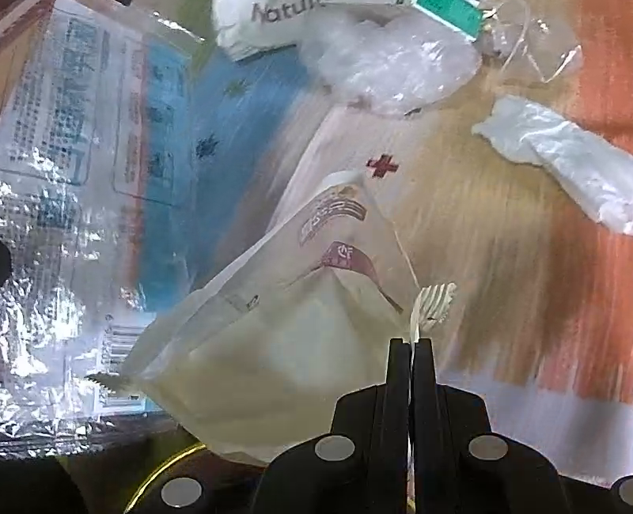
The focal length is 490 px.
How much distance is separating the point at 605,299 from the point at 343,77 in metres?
0.21

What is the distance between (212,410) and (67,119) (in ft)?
0.38

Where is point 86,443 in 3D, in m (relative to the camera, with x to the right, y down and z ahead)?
(-0.101, 0.079, 0.182)

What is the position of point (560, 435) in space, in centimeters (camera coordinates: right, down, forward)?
(11.9, 9.2, 21.1)

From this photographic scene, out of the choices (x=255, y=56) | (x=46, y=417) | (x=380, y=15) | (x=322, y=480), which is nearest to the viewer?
(x=322, y=480)

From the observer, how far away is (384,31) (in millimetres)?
285

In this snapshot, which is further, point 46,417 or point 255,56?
point 255,56

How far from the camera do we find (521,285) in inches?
9.88

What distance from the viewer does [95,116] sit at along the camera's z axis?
0.561 ft

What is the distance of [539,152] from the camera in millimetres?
267

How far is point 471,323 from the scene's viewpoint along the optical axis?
0.25m

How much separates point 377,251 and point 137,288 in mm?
97

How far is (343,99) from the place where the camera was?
356 mm

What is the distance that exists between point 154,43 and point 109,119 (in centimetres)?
5.4

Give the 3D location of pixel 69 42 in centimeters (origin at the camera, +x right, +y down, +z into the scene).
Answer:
(-10.5, -8.4, 16.6)

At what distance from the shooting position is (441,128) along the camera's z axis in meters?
0.32

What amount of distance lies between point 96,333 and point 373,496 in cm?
13.4

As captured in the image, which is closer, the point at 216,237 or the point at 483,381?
the point at 483,381

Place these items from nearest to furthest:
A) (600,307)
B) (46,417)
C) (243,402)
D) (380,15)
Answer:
(243,402)
(46,417)
(600,307)
(380,15)

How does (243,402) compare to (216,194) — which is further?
(216,194)

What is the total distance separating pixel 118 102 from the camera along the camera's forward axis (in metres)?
0.18

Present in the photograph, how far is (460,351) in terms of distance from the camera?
243 mm

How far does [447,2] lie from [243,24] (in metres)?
0.18
